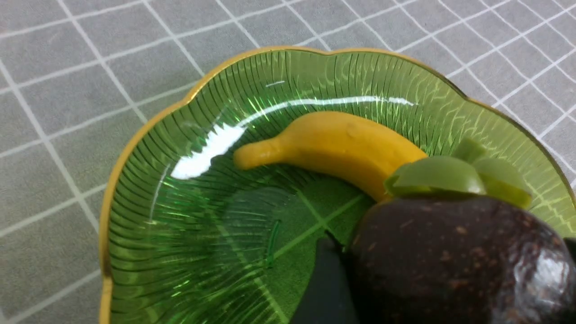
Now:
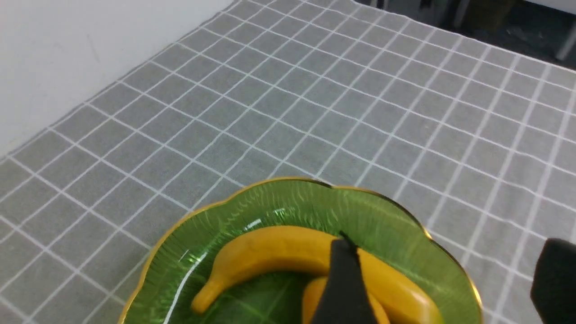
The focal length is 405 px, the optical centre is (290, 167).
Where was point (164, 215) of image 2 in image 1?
[233, 48]
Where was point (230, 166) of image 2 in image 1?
[328, 30]
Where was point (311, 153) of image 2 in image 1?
[429, 61]
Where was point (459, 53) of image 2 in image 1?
out of view
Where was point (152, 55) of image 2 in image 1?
out of view
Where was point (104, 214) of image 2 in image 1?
[160, 14]
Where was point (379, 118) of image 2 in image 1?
[521, 60]
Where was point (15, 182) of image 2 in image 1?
out of view
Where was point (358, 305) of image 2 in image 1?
on the gripper
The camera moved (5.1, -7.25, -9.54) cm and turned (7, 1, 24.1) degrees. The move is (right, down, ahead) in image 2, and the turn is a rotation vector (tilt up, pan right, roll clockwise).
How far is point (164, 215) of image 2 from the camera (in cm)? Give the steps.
Match in image 1: (233, 48)
Lens distortion: small
Without the rotation = (233, 48) rotated by (-7, -1, -24.1) degrees = (195, 132)
Parallax in y = 132 - 215 = -83 px
Pixels from centre = 132 - 167 = -35 px
Depth = (focal length * move down - pixels from centre * move ahead) / parallax = (405 * (-7.25) - (-35) * (-9.54)) / (-83) = (-2936.25 - 333.9) / (-83) = -3270.15 / (-83) = 39.4 cm
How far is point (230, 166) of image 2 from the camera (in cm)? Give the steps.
Match in image 1: (328, 30)
Lens distortion: small
Without the rotation = (328, 30) rotated by (-7, -1, -24.1) degrees = (273, 80)
Parallax in y = 80 - 166 = -86 px
Pixels from centre = 80 - 167 = -87 px
Depth = (focal length * move down - pixels from centre * move ahead) / parallax = (405 * (-7.25) - (-87) * (-9.54)) / (-86) = (-2936.25 - 829.98) / (-86) = -3766.23 / (-86) = 43.8 cm
